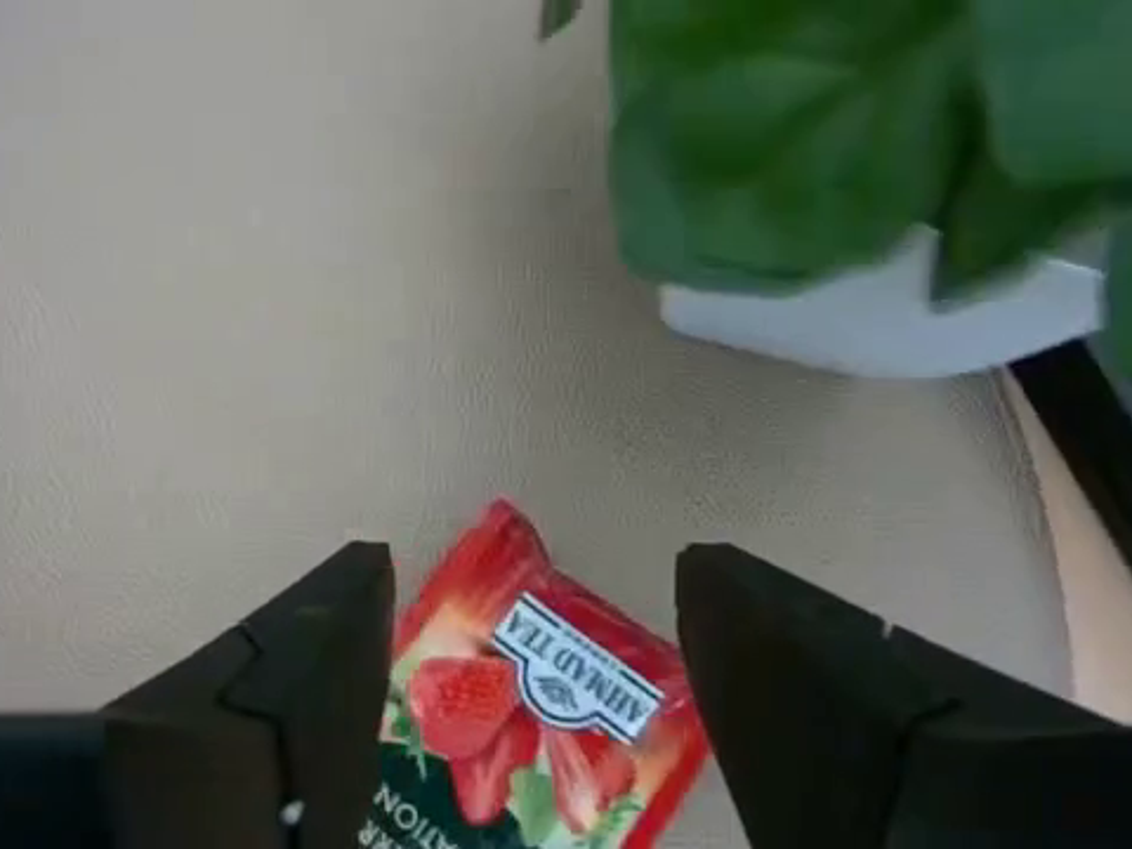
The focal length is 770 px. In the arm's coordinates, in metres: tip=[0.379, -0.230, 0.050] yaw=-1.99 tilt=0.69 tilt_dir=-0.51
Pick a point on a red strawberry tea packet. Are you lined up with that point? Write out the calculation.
Red strawberry tea packet: at (527, 696)
Going straight down, the gripper lands at: (504, 589)
Error right in the picture ≈ 0.004 m
Error up in the picture ≈ -0.020 m
Picture right, in the arm's axes = (cos(yaw), sin(yaw)) = (cos(-1.99), sin(-1.99)) = (-0.407, -0.913)
Picture up, in the arm's axes = (-sin(yaw), cos(yaw)) = (0.913, -0.407)
Move = error right * picture right + error up * picture up = 0.004 * (-0.407, -0.913) + (-0.020) * (0.913, -0.407) = (-0.020, 0.004) m
Goal = tip + move = (0.379, -0.230) + (-0.020, 0.004) = (0.359, -0.226) m
Distance to move = sqrt((-0.020)^2 + 0.004^2) = 0.02040 m
Lined up (within 0.02 m)? 0.02040 >= 0.02, so no
